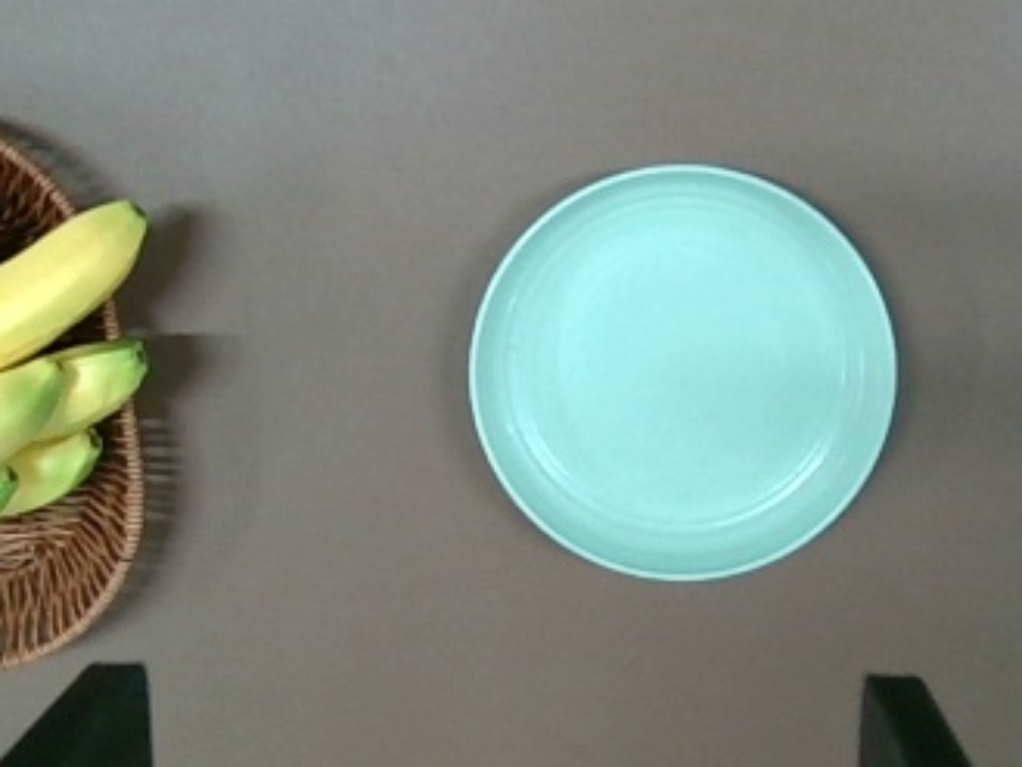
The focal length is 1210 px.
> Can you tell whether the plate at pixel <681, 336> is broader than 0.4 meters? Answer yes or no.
No
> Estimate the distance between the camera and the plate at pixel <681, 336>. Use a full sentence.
The plate at pixel <681, 336> is at a depth of 0.580 meters.
